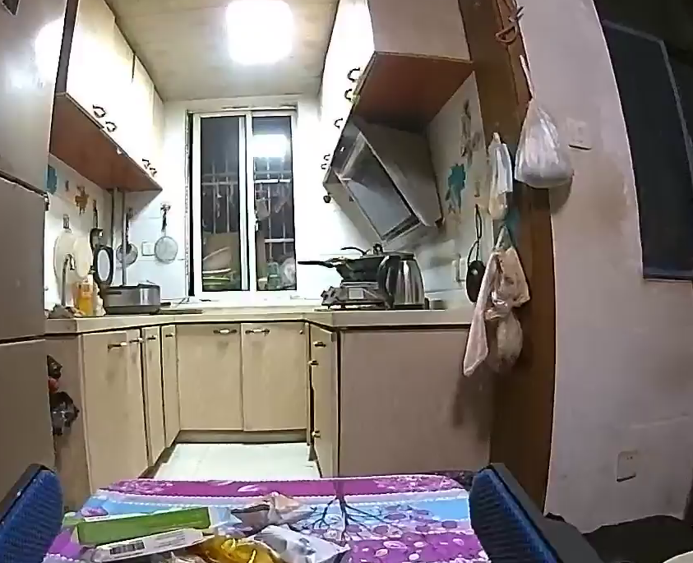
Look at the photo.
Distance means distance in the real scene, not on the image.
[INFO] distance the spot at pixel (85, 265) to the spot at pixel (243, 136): 1.54 m
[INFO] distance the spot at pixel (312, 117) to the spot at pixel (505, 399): 2.59 m
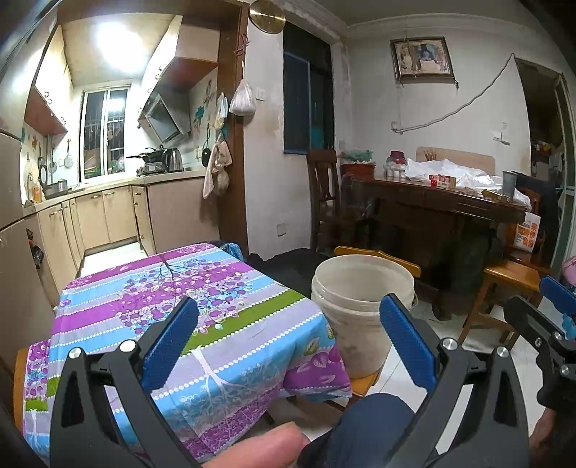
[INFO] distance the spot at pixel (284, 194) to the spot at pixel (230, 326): 1.35 m
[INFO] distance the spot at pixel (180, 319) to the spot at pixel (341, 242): 2.05 m
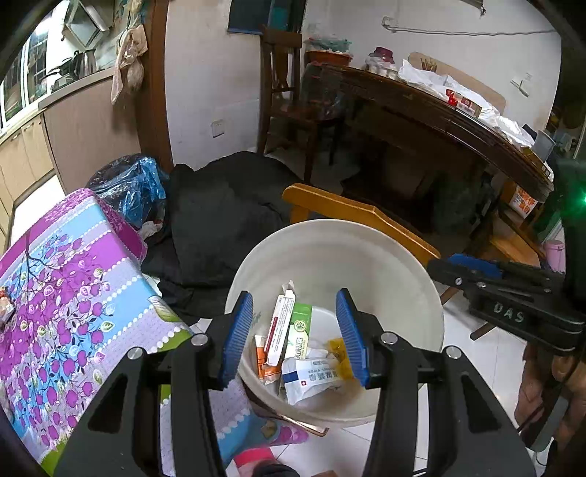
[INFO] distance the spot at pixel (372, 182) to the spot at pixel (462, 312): 0.84 m
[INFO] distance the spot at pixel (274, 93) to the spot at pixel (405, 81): 0.85 m
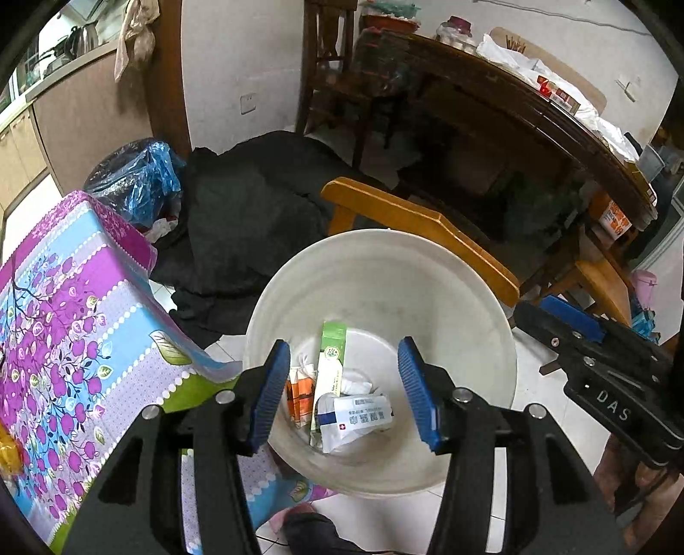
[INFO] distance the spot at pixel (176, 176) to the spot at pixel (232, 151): 0.40 m
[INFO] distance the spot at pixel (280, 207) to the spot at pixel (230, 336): 0.42 m
